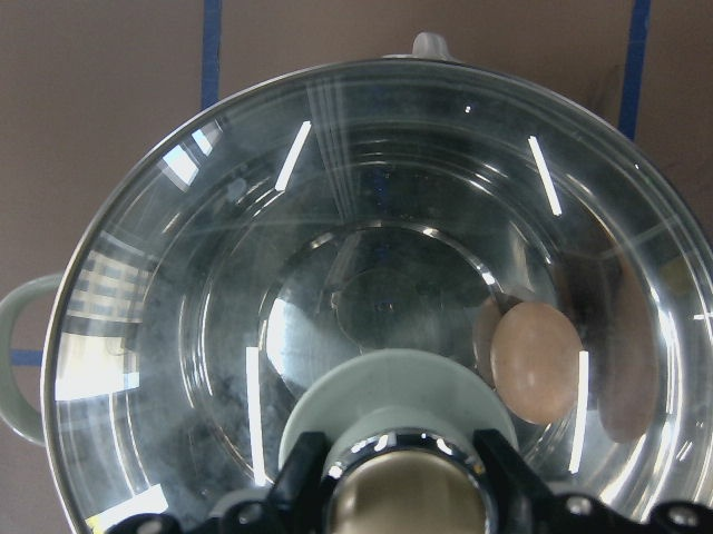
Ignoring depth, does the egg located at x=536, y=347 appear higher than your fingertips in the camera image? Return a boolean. true
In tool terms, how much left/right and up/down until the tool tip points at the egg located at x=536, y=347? 69 millimeters to the right / 15 millimeters up
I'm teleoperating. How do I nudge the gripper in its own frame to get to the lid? 16 millimeters to the left / 77 millimeters up / 89 millimeters forward
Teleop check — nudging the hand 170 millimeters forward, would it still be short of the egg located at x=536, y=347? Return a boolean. false
